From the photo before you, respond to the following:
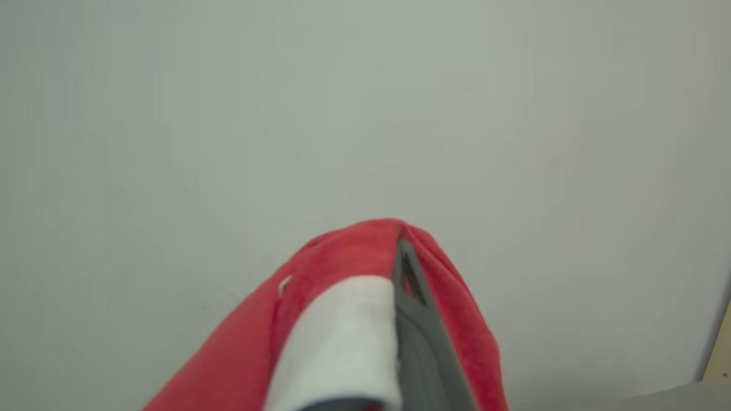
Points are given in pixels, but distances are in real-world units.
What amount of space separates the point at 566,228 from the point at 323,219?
1.552ft

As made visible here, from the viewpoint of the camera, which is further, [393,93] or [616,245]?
[616,245]

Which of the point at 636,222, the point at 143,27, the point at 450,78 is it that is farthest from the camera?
the point at 636,222

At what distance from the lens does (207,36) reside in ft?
1.632

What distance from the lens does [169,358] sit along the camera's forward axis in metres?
0.552

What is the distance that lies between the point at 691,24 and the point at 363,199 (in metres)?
0.658

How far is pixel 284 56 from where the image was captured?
523 millimetres

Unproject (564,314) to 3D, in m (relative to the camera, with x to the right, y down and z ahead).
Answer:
(0.418, 0.229, 0.719)

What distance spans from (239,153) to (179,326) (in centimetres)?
27.5

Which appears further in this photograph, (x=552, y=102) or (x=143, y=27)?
(x=552, y=102)

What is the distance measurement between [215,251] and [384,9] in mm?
434

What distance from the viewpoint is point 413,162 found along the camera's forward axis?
58.9 cm

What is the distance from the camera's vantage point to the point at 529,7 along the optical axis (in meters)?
0.590

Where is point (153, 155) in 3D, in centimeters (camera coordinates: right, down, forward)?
(-28.4, -6.7, 50.5)

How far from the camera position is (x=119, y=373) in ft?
1.761

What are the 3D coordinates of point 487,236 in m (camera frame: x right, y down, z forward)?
(0.220, 0.056, 0.643)

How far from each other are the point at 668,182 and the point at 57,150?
0.994 metres

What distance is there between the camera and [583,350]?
0.750 metres

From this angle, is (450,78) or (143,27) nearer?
(143,27)

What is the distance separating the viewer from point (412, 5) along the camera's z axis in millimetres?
550

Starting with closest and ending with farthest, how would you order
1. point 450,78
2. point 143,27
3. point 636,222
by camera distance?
point 143,27 < point 450,78 < point 636,222

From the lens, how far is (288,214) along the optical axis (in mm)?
559

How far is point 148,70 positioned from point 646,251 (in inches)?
36.10
